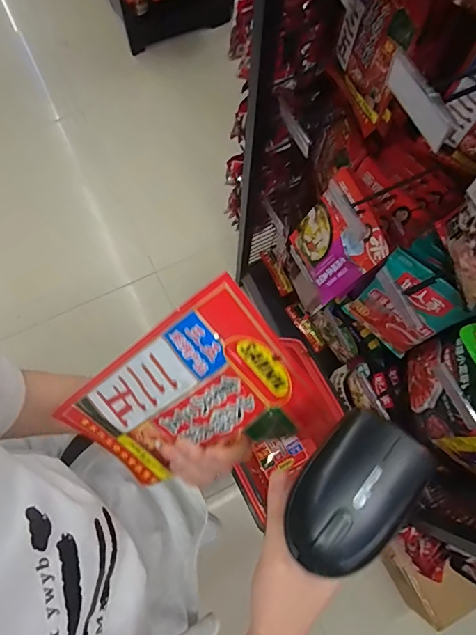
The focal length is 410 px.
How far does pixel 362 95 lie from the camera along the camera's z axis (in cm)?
64.6

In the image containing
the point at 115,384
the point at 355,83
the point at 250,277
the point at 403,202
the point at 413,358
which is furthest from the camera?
the point at 250,277

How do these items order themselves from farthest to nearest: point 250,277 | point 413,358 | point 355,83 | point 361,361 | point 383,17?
point 250,277, point 361,361, point 413,358, point 355,83, point 383,17

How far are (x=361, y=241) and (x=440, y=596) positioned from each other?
1049 millimetres

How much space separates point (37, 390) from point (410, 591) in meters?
1.277

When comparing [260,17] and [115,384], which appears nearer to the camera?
[115,384]

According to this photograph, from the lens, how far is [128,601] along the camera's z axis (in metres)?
0.338

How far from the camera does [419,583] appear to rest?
3.898ft

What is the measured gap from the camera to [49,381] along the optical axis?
1.361 feet

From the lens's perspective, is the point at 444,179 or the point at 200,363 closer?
the point at 200,363

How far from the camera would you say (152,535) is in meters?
0.438

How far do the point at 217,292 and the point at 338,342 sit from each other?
847 mm

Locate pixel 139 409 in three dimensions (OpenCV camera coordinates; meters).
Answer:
(-0.085, 0.079, 0.356)

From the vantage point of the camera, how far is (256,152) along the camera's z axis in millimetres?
851

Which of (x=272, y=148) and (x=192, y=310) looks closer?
(x=192, y=310)

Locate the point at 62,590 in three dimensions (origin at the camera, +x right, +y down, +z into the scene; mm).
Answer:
(-108, 169, 256)

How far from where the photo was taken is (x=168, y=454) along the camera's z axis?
366mm

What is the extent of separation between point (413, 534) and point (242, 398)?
2.439 feet

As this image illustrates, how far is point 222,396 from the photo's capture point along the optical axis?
0.332 meters

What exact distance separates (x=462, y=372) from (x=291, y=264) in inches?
24.07

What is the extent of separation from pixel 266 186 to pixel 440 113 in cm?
63.6

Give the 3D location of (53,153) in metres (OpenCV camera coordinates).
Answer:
(-0.779, -0.694, 1.753)

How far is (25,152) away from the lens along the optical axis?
1710 millimetres
